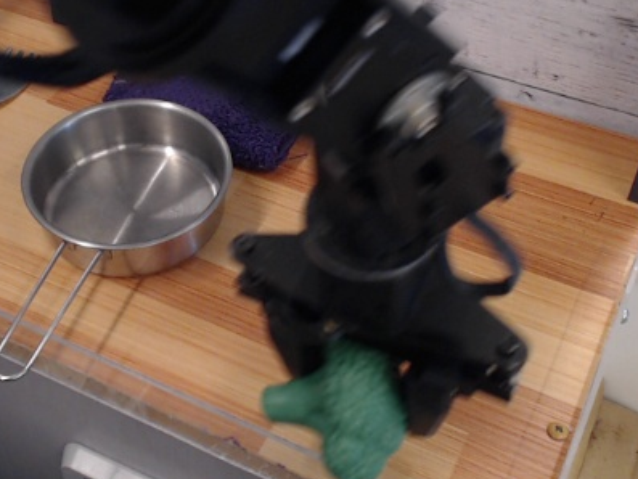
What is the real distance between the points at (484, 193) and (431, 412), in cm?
10.2
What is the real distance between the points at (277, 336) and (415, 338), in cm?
5.7
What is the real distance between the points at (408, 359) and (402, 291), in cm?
5.1
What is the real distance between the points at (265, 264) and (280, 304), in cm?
1.7
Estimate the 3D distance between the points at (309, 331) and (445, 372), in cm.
4.9
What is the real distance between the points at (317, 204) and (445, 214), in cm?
4.2
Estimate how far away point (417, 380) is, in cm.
31.9
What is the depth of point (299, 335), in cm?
33.6
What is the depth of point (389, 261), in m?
0.273
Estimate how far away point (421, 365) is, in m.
0.322
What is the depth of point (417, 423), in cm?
34.9
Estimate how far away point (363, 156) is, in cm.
25.4
